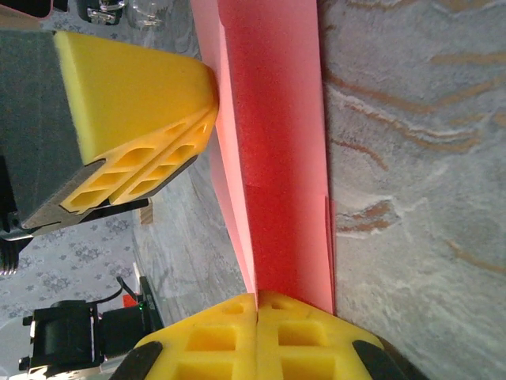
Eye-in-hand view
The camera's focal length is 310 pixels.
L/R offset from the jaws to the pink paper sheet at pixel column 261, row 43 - 0.1 cm to the right
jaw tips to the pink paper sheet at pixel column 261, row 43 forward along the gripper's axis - 3.0 cm
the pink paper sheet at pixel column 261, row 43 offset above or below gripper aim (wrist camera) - 7.2 cm up
